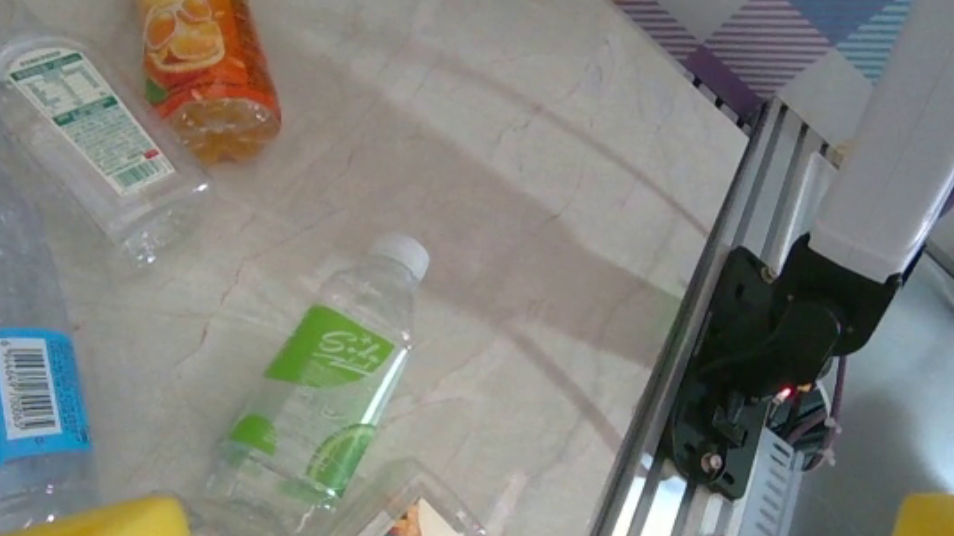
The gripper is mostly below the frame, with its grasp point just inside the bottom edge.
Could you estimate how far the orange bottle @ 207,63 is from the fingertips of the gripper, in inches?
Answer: 12.6 inches
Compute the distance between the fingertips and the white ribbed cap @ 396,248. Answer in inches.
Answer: 11.3 inches
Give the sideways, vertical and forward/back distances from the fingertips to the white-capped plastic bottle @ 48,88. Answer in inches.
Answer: 8.2 inches to the left, 0.5 inches up, 9.2 inches forward
